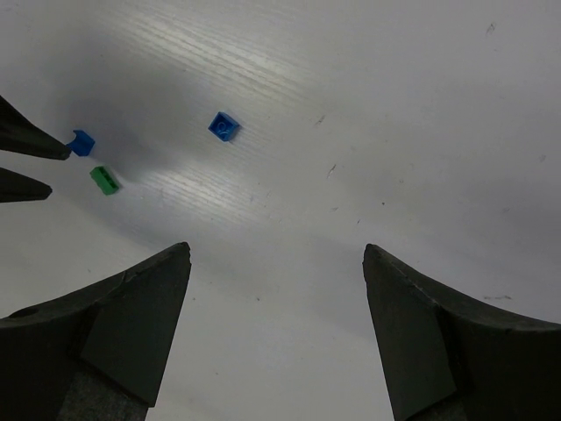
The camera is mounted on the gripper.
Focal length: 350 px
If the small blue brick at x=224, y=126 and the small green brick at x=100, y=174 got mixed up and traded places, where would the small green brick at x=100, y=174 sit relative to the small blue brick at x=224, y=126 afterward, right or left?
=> right
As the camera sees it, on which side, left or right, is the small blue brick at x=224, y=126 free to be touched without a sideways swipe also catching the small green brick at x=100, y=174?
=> right
